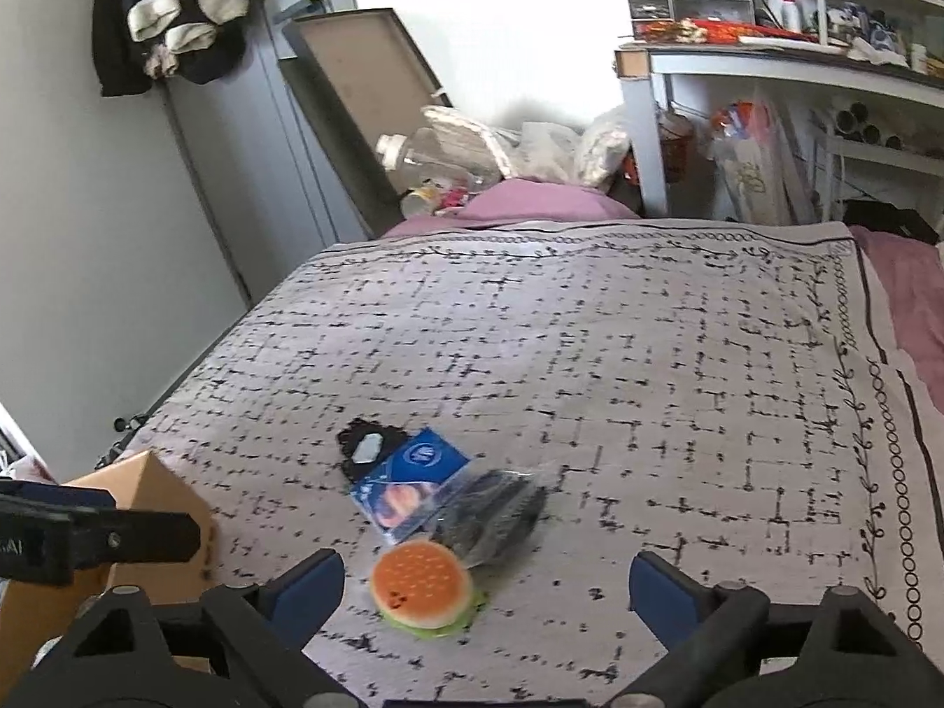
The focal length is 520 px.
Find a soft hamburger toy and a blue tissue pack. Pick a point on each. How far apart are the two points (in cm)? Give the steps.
Soft hamburger toy: at (421, 585), depth: about 26.1 cm
Blue tissue pack: at (410, 479), depth: about 32.7 cm
Difference in the image plane: about 5.2 cm
Depth difference = 32.7 - 26.1 = 6.6 cm
Total distance = sqrt(difference in the image plane^2 + depth difference^2) = sqrt(5.2^2 + 6.6^2) = 8.4 cm
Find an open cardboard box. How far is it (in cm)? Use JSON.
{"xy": [170, 578], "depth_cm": 28.4}
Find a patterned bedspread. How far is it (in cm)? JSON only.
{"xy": [611, 360], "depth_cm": 39.9}
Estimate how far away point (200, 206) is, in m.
1.430
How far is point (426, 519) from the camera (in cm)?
32.6
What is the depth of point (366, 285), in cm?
62.0
